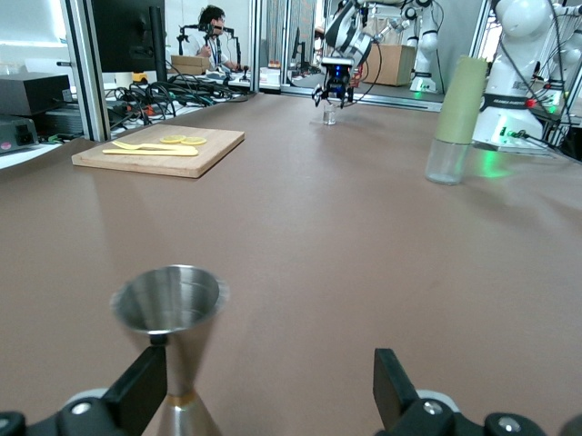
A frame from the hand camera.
- the jigger at (173,303) left or right of hand: left
- jaw tips to the jigger at (173,303) forward along the gripper's axis: 0.6 cm
- Hand cam up/down from the gripper axis for the jigger at (173,303): up
